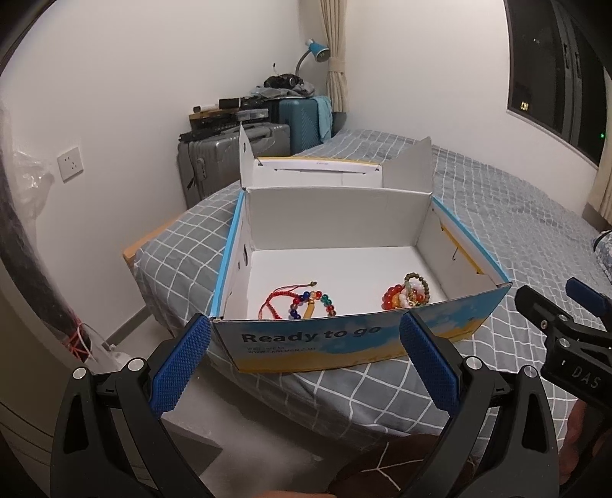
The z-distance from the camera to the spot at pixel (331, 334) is 19.8cm.
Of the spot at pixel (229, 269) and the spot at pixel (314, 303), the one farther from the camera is the spot at pixel (314, 303).
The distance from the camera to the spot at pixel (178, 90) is 65.7cm.
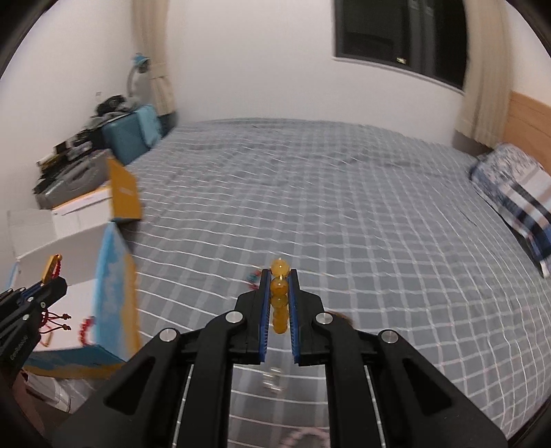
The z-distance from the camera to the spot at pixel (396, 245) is 41.6cm.
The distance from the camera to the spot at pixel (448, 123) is 84.1cm.
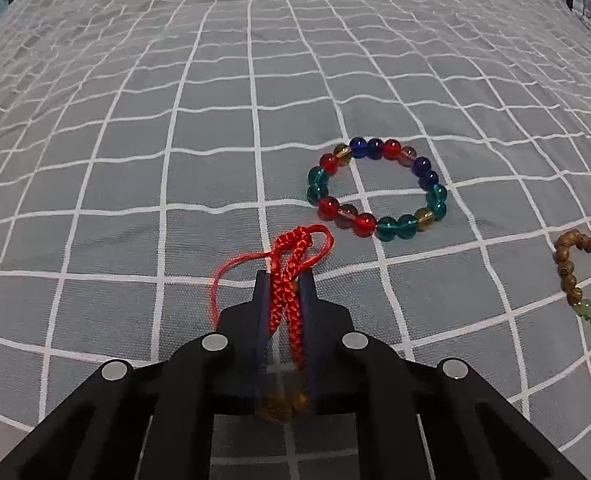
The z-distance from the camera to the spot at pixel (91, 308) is 11.5cm.
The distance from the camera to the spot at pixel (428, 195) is 14.7cm.
